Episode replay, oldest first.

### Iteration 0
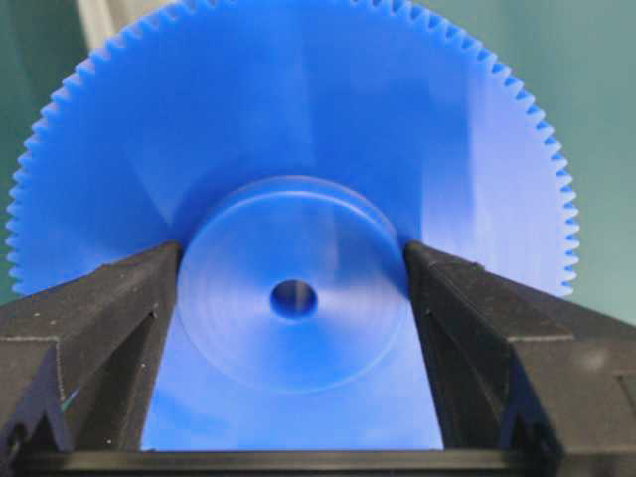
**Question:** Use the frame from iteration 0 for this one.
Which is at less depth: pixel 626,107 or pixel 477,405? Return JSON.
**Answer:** {"estimate": "pixel 477,405"}


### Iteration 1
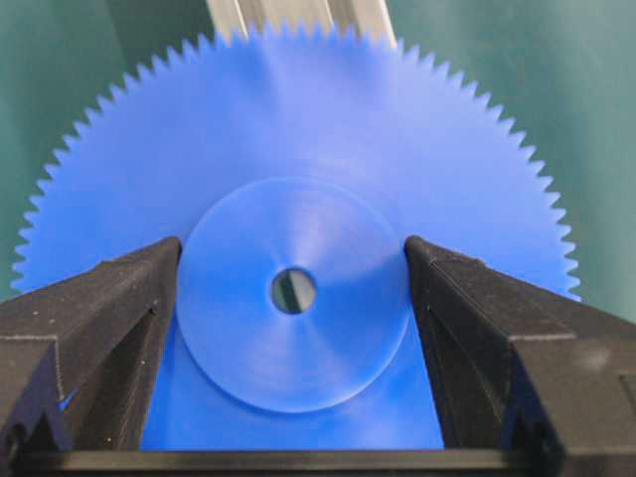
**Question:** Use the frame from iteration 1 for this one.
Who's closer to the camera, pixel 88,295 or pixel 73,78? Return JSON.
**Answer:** {"estimate": "pixel 88,295"}

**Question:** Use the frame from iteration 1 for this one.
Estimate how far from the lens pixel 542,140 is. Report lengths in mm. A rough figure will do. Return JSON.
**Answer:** {"estimate_mm": 225}

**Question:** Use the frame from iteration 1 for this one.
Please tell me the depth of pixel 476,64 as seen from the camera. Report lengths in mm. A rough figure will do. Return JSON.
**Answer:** {"estimate_mm": 221}

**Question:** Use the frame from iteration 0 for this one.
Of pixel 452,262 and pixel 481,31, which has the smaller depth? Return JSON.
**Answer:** {"estimate": "pixel 452,262"}

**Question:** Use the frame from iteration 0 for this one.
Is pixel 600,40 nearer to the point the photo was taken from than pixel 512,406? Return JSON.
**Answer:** {"estimate": false}

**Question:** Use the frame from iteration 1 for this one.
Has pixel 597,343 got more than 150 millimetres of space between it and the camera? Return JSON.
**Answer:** {"estimate": false}

